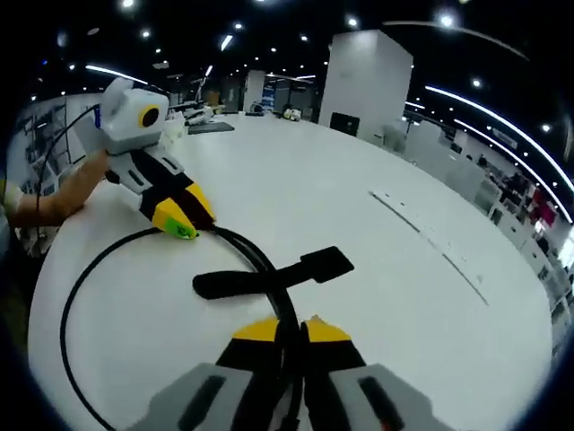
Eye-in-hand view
Q: Of the strap seen at (268, 274) and point (245, 93), which lies nearer to the camera?
A: The strap seen at (268, 274).
Q: Give the depth of the strip seen at (326, 265) relative to the camera.
A: ~17.6 centimeters.
Q: When you look at this picture and think about how far things are from the camera, which would you say is nearer, point (358, 189) or point (297, 235)?
A: Point (297, 235).
Q: how far away is point (390, 172) from the camera in this shot
A: ~49.9 centimeters.
Q: Camera distance of point (270, 180)?
A: ~30.8 centimeters.
Q: How long would a straight line from the strip seen at (326, 265) to the strap seen at (268, 274) be?
A: ~5.7 centimeters.
Q: How far off is point (416, 132) from whoever took this picture?
A: ~170.3 centimeters.
